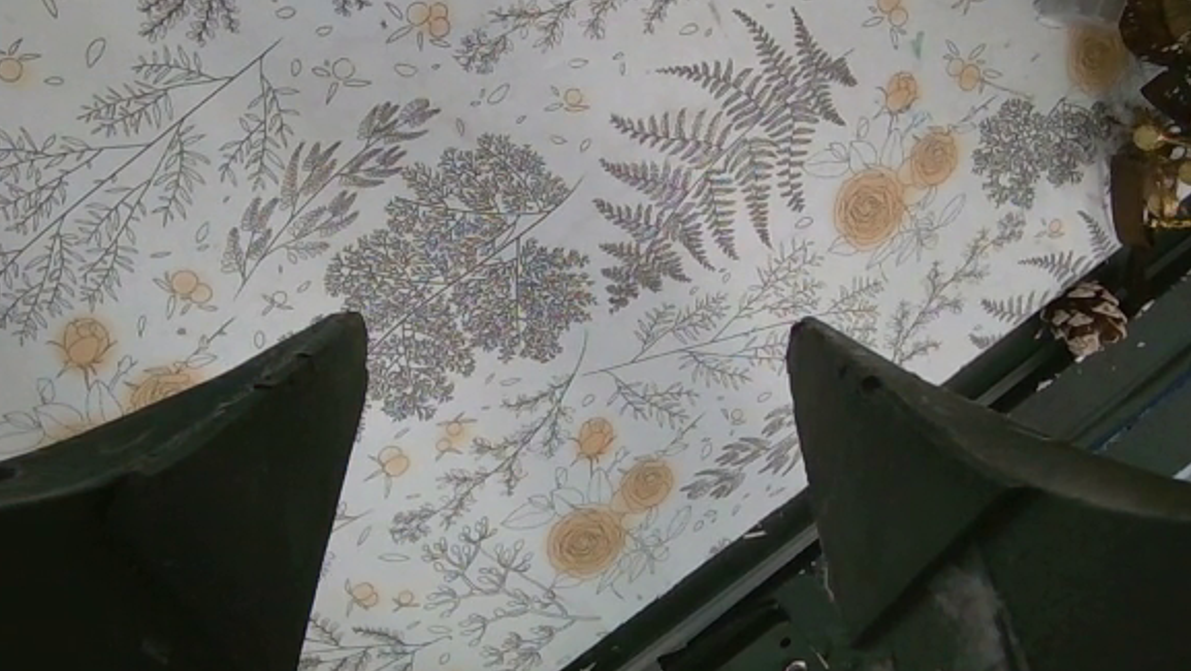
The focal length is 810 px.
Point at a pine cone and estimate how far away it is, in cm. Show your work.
Location: (1086, 316)
Edges: (1061, 339), (1116, 298)
Size in the image = sqrt((1116 - 1061)**2 + (339 - 298)**2) = 69 px
Physical size ~ 3.5 cm
Depth = focal length * physical size / size in the image = 810 * 3.5 / 69 = 41.1 cm
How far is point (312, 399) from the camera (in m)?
0.119
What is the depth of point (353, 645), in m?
0.377
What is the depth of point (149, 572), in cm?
7.6
